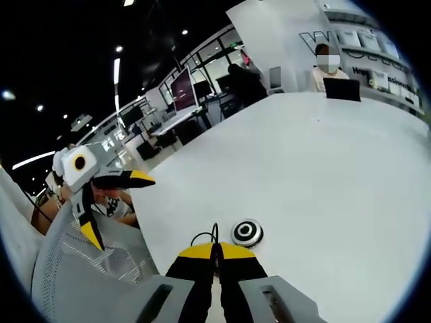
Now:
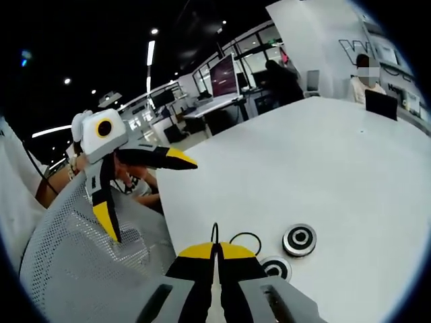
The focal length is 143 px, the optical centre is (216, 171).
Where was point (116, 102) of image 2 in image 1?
[87, 125]
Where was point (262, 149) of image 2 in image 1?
[219, 156]
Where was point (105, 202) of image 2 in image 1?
[89, 222]
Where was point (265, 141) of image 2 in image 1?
[222, 148]
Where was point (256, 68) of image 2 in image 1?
[220, 73]
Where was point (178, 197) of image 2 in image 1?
[150, 211]
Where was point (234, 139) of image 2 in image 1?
[195, 150]
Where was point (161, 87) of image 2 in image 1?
[130, 104]
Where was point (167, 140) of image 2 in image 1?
[141, 158]
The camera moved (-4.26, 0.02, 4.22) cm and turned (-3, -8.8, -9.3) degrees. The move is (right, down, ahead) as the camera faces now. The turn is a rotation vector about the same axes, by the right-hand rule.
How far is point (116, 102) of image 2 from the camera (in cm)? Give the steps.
In image 1: (87, 125)
Lens distortion: too large to triangulate
Estimated depth: about 369.5 cm
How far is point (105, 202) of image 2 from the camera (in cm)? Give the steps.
In image 1: (89, 222)
Lens distortion: too large to triangulate
Estimated depth: about 11.4 cm
